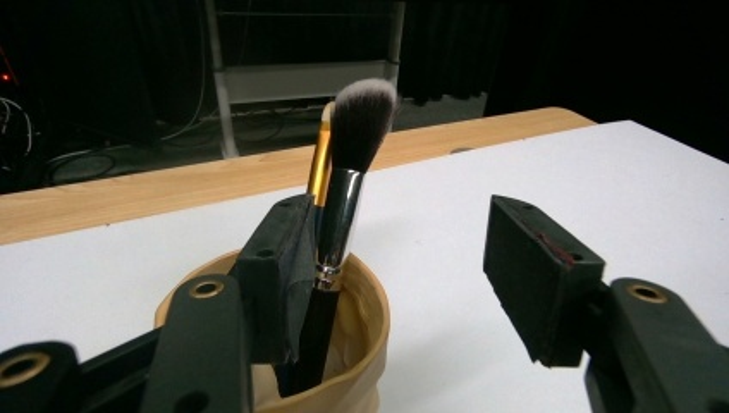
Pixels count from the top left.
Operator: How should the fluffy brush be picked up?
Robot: Grip it gently by its firm handle or metal ferrule, not the soft bristles, and lift it straight out of the cup.
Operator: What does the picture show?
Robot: A robot gripper is next to a tan cup holding a fluffy makeup brush and a slimmer gold-banded item on a white-covered table.
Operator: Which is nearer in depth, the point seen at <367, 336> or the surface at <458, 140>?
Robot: point seen at <367, 336>
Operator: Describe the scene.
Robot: Two dark gripper jaws reach over a white surface on a wooden table, on either side of an open space. Near the left jaw, a tan cup holds a fluffy makeup brush with a silver ferrule and a slimmer item with a gold-coloured section. The background is dark, with a metal frame and some cables.
